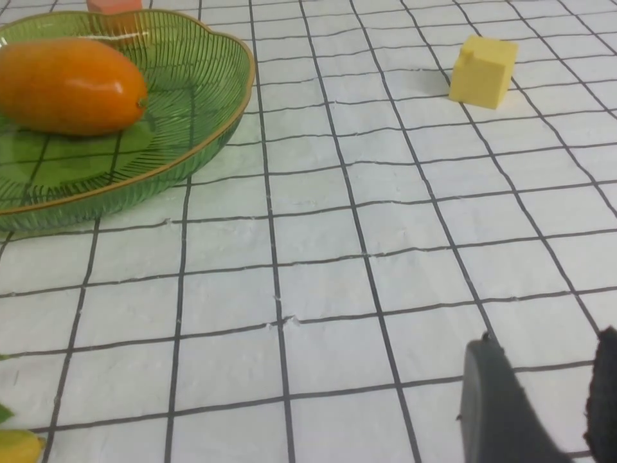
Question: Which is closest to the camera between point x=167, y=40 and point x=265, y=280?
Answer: Point x=265, y=280.

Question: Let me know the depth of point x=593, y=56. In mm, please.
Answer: Roughly 460 millimeters.

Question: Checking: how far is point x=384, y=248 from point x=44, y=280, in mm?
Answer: Roughly 174 millimeters.

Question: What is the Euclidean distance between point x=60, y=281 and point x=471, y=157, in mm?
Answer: Roughly 248 millimeters.

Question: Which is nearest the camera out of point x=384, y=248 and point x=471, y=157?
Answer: Point x=384, y=248.

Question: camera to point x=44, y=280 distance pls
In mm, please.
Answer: Roughly 299 millimeters.

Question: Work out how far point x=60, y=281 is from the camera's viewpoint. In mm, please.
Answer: Roughly 299 millimeters.

